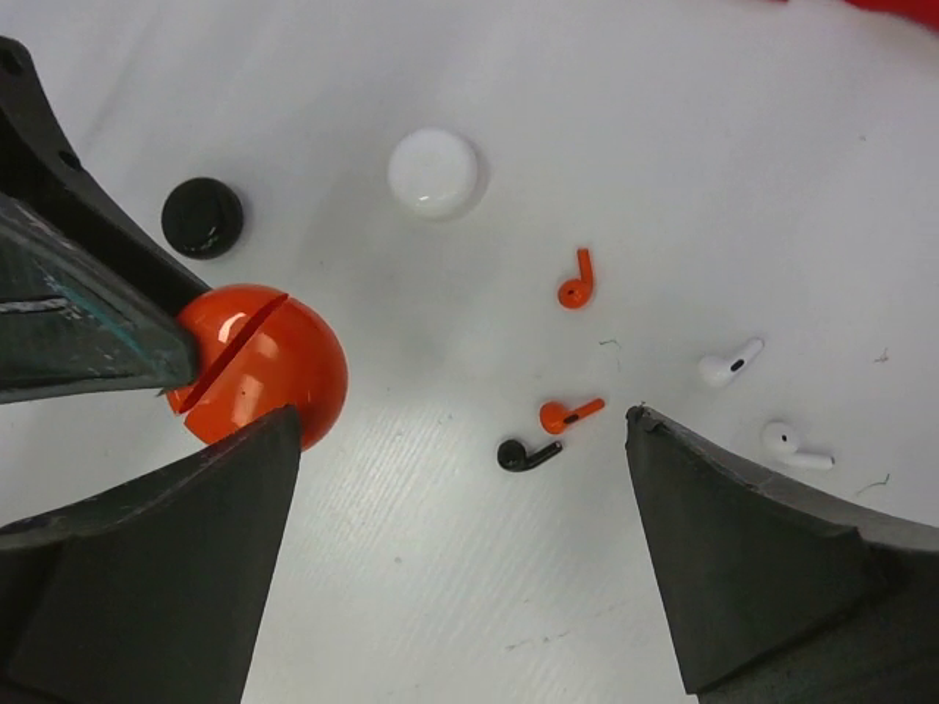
Would a 0.03 meters slot accommodate the round white case at 435,172 widthwise? Yes or no?
no
Would a 0.09 meters slot accommodate the round black case at 203,216 widthwise? Yes or no?
yes
What is the distance between the camera and the round black case at 203,216, in metres? Digits only.
0.327
